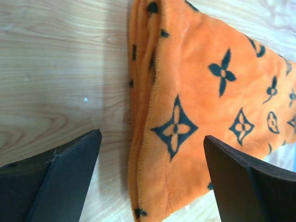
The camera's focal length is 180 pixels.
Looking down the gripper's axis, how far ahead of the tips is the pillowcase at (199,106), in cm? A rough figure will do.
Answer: approx. 5 cm
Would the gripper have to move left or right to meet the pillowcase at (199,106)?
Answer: right
